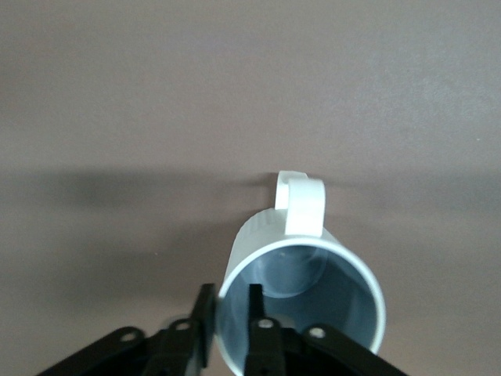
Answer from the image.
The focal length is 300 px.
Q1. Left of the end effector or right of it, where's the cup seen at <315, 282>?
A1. Right.

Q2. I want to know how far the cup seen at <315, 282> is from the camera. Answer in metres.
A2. Approximately 0.227m.

